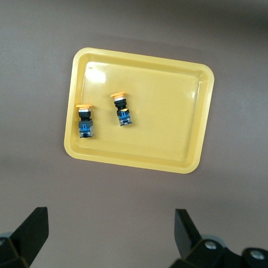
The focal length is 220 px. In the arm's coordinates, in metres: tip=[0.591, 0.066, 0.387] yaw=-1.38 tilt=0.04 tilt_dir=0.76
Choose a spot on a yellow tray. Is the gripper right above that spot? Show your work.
Yellow tray: pixel (165, 128)
Spot straight below the gripper: (124, 145)
Error right in the picture ~ 0.103 m
Error up in the picture ~ 0.040 m
Picture right, in the arm's axes = (cos(yaw), sin(yaw)) = (cos(-1.38), sin(-1.38)) = (0.190, -0.982)
Picture up, in the arm's axes = (-sin(yaw), cos(yaw)) = (0.982, 0.190)
Move = error right * picture right + error up * picture up = 0.103 * (0.190, -0.982) + 0.040 * (0.982, 0.190) = (0.059, -0.094) m
New position = tip + move = (0.591, 0.066) + (0.059, -0.094) = (0.650, -0.028) m
Length of the move = sqrt(0.059**2 + (-0.094)**2) = 0.111 m
Lined up (within 0.02 m)? 0.111 >= 0.02, so no
